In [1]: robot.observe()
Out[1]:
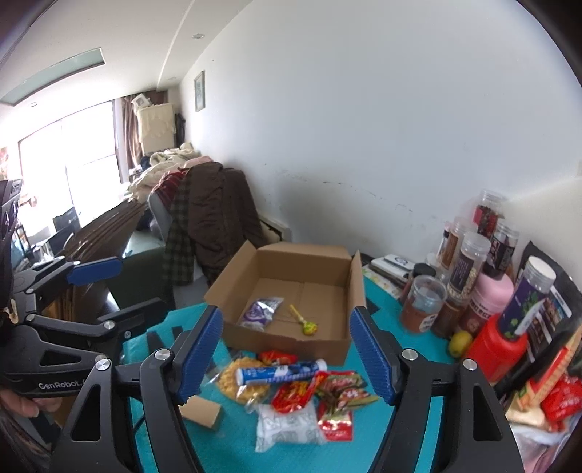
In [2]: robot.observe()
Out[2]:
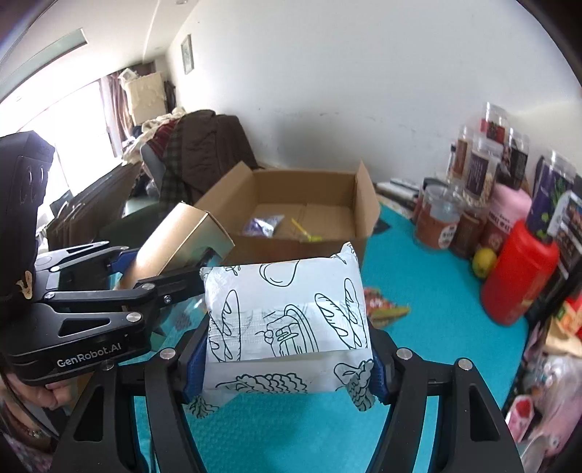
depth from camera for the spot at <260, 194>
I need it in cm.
52.3 centimeters
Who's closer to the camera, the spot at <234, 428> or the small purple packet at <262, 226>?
The spot at <234, 428>
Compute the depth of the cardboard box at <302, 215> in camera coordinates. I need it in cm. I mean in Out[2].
48.4 centimeters
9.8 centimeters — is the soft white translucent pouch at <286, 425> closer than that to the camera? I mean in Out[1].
No
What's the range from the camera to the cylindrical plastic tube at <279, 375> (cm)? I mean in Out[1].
30.0 centimeters
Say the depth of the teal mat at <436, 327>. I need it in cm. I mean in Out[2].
25.1 centimeters
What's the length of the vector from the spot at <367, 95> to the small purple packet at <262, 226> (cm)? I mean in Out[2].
49.3 centimeters
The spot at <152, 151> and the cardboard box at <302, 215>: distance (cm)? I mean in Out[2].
66.9 centimeters
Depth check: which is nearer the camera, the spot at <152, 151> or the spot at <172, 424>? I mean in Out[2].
The spot at <172, 424>
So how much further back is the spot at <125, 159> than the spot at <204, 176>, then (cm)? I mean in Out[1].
163.3 centimeters
